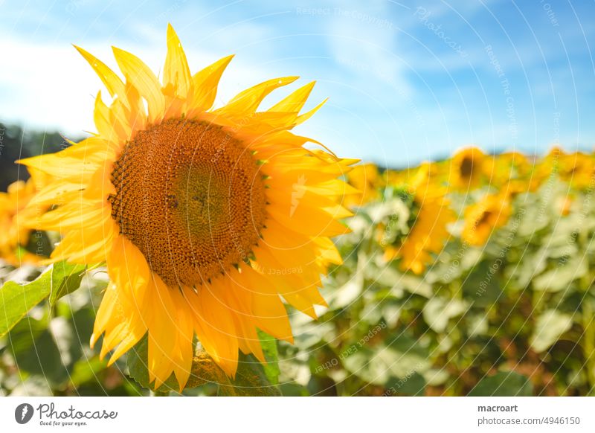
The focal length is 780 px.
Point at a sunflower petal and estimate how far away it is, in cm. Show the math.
Position in the image: (142, 82)
Edges: (115, 47), (162, 112)
Size in the image = √((162 − 115)² + (112 − 47)²) = 80 px
Real size ≈ 5.9 cm
Depth = focal length × real size / size in the image = 780 × 5.9 / 80 = 57.5 cm
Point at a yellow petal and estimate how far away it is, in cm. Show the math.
Position in the image: (254, 96)
Edges: (213, 111), (298, 77)
Size in the image = √((298 − 213)² + (111 − 77)²) = 92 px
Real size ≈ 7.1 cm
Depth = focal length × real size / size in the image = 780 × 7.1 / 92 = 60.2 cm
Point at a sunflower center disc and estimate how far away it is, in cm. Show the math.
Position in the image: (188, 199)
Edges: (157, 125), (219, 274)
Size in the image = √((219 − 157)² + (274 − 125)²) = 161 px
Real size ≈ 12.9 cm
Depth = focal length × real size / size in the image = 780 × 12.9 / 161 = 62.5 cm
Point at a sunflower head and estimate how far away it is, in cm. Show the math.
Position in the image: (193, 210)
Edges: (122, 50), (262, 359)
Size in the image = √((262 − 122)² + (359 − 50)²) = 339 px
Real size ≈ 26.8 cm
Depth = focal length × real size / size in the image = 780 × 26.8 / 339 = 61.7 cm
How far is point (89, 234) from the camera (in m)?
0.554
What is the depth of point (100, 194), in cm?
56.1
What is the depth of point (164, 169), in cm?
60.6
